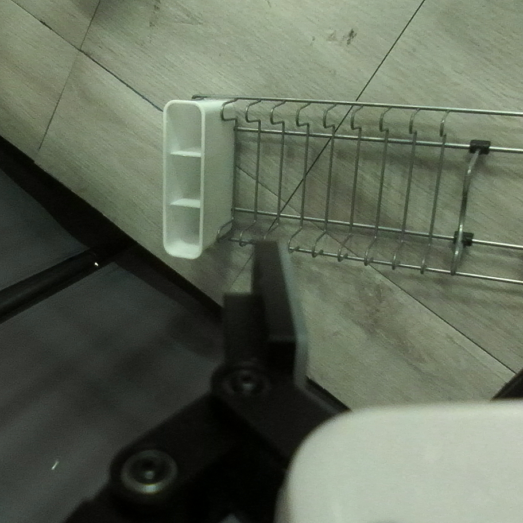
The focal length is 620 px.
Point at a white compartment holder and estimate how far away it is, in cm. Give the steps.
Position in the image: (198, 141)
Opposite edges: (198, 256), (199, 100)
Span in pixels = √((199 - 198)² + (256 - 100)²) = 156 px
Real span ≈ 16.0 cm
Depth = focal length · real span / span in pixels = 620 · 16.0 / 156 = 63.6 cm
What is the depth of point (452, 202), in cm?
60.9
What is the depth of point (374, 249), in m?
0.656
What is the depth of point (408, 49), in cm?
58.5
